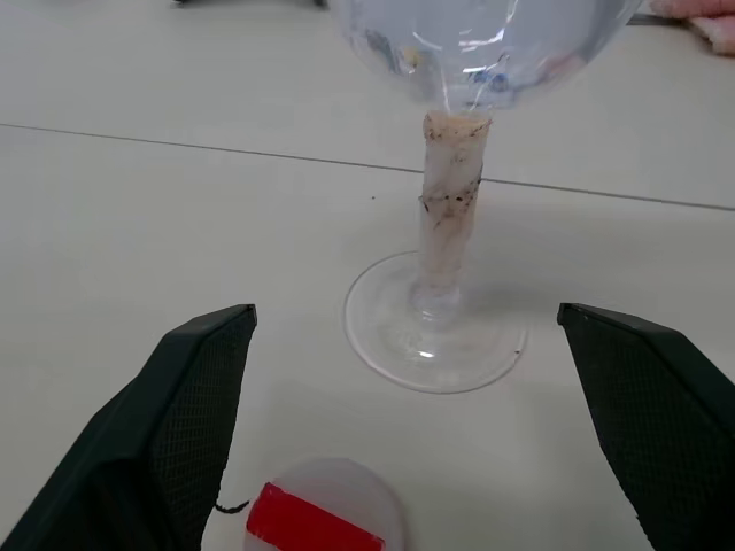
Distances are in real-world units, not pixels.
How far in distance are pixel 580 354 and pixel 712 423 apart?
36 millimetres

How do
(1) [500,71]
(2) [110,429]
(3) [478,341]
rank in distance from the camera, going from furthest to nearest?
(3) [478,341], (1) [500,71], (2) [110,429]

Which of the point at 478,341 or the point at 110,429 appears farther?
the point at 478,341

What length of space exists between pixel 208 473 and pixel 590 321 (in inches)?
3.03

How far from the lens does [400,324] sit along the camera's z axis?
17.4 centimetres

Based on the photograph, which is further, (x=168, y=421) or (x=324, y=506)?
(x=324, y=506)

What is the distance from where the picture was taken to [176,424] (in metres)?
0.063

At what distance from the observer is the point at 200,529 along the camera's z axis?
0.070 meters

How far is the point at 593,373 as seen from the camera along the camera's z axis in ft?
0.296

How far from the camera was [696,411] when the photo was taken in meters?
0.062

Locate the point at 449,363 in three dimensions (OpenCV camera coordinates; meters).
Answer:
(0.031, 0.030, 0.161)

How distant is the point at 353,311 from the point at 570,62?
0.111 m

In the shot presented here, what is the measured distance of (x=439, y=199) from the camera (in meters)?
0.126

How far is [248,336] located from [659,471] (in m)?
0.078

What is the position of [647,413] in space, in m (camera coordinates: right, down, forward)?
(0.046, 0.022, 0.073)

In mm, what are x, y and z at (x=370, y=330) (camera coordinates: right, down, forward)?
(4, 20, 172)

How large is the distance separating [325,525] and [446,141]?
9.9 centimetres

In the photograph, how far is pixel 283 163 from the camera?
0.254m

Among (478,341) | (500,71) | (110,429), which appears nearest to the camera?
(110,429)

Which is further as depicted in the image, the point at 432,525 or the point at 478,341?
the point at 478,341

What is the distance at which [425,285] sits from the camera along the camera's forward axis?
0.157 meters

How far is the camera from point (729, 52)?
0.367m

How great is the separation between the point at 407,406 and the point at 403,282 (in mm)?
56
